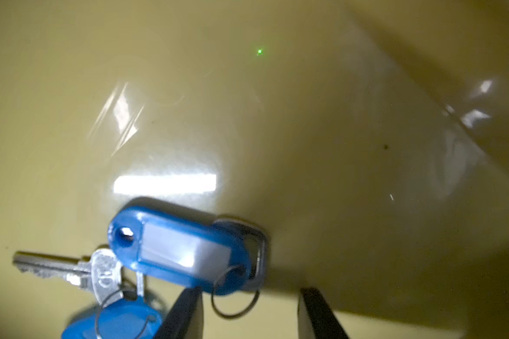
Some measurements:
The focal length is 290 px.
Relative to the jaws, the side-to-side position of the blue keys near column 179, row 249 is 0.026 meters to the left.
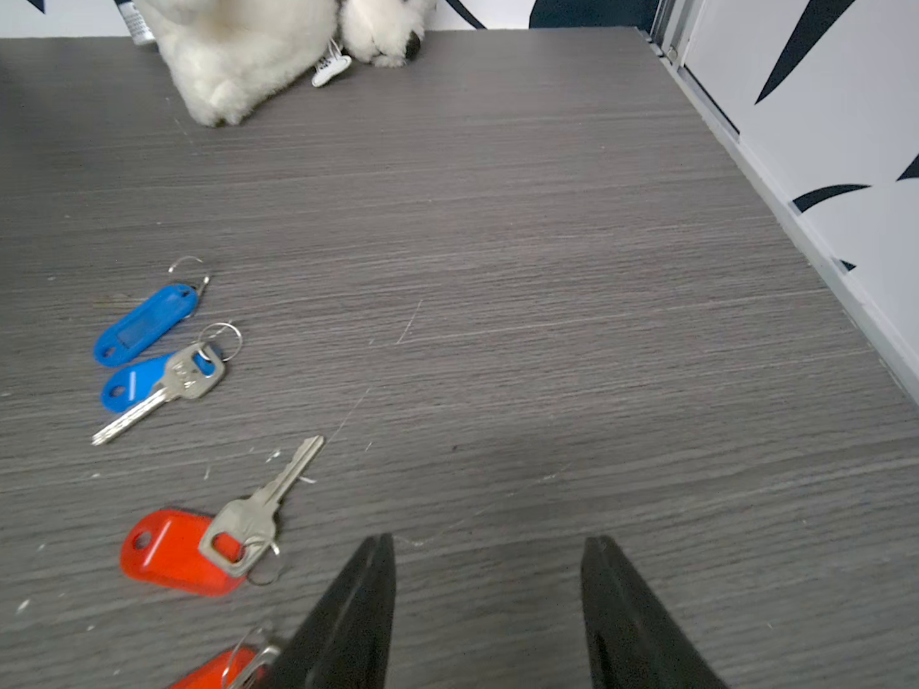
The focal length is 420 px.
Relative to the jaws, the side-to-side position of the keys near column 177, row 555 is 0.118 meters to the left.
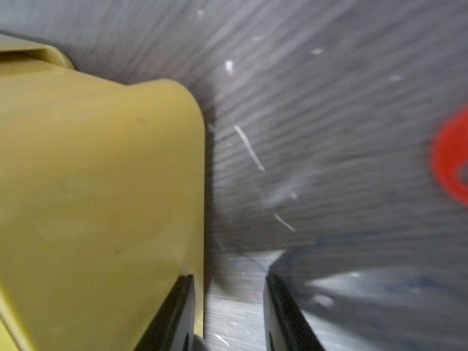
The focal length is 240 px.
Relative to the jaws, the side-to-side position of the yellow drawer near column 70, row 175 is 0.037 meters to the left.
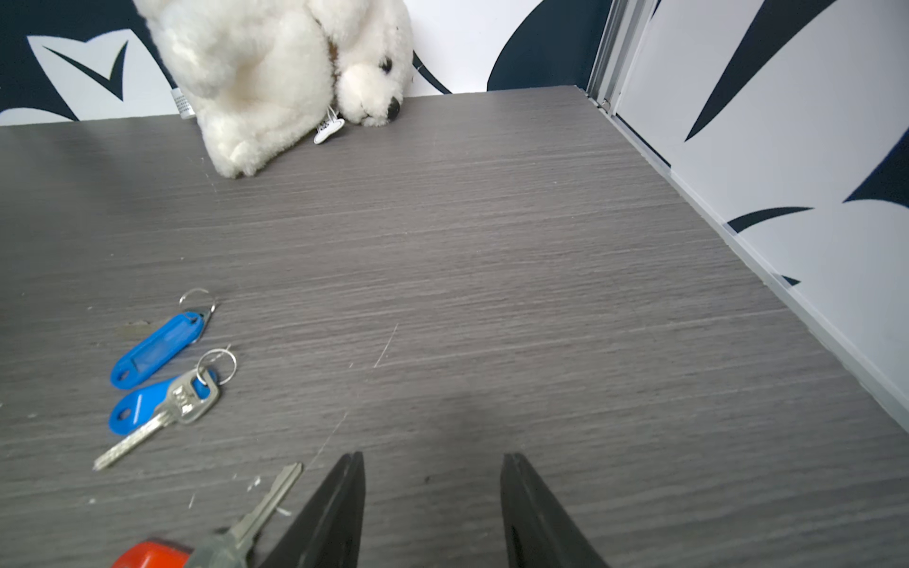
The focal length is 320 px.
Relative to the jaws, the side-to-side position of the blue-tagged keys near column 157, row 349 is 0.161 meters to the left.
